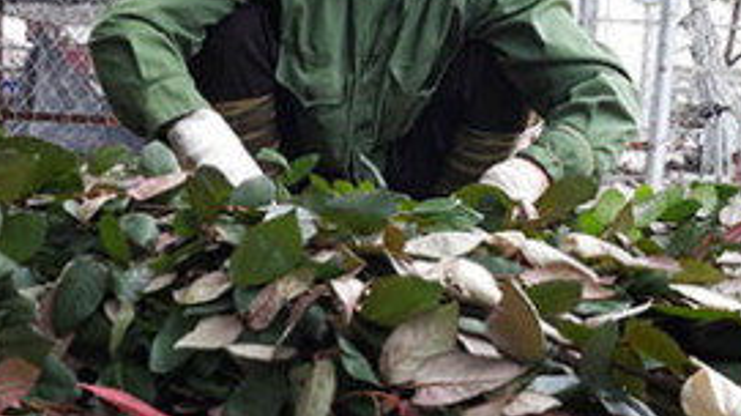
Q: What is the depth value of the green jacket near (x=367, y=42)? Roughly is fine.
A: 94 inches
